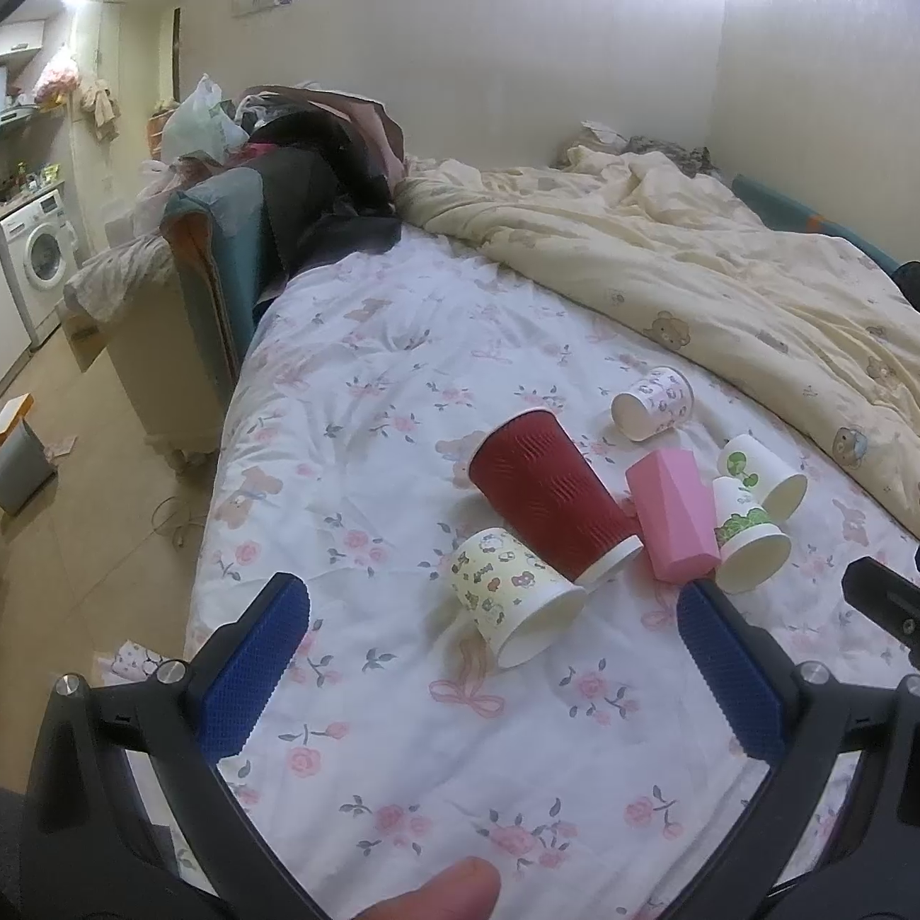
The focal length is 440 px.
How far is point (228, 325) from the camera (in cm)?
44.6
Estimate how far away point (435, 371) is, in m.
0.479
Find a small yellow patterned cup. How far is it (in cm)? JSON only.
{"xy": [514, 598], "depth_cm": 23.7}
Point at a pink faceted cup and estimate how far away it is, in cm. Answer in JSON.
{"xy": [674, 513], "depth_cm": 30.9}
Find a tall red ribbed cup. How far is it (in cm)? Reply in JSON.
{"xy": [549, 499], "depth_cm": 30.3}
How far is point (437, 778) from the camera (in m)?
0.203
